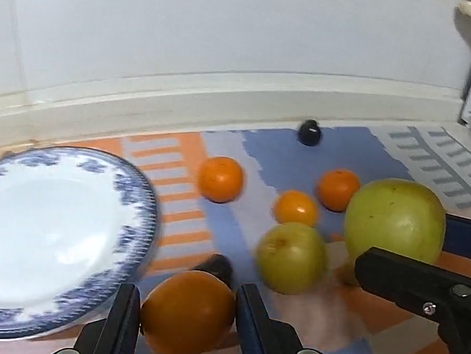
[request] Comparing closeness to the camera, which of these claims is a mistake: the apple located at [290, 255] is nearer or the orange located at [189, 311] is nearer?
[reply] the apple is nearer
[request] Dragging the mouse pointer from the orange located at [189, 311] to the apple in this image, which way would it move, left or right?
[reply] right
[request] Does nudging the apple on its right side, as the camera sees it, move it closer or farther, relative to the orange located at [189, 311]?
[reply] closer
